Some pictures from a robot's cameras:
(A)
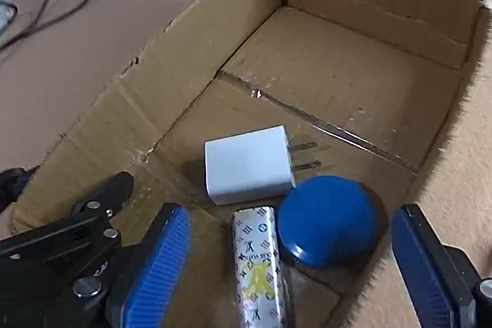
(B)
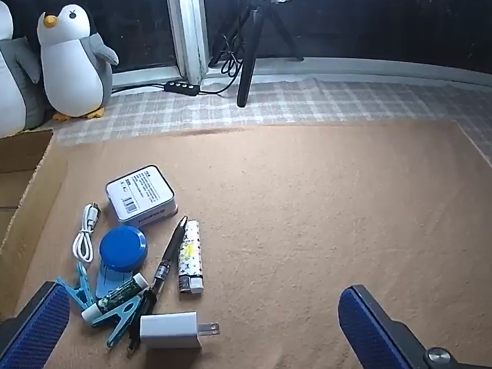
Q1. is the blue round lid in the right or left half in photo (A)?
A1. right

